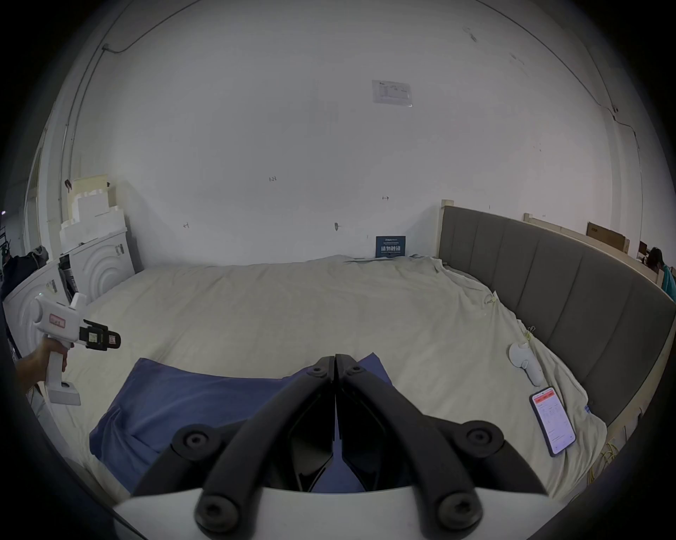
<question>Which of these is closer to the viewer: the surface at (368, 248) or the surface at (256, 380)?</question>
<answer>surface at (256, 380)</answer>
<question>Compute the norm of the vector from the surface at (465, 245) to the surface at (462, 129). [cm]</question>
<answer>77.1</answer>
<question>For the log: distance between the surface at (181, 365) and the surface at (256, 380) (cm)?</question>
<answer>22.1</answer>
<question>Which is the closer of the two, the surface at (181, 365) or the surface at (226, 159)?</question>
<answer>surface at (181, 365)</answer>
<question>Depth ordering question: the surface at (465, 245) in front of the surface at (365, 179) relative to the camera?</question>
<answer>Yes</answer>
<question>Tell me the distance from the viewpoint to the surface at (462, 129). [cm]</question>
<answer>85.1</answer>
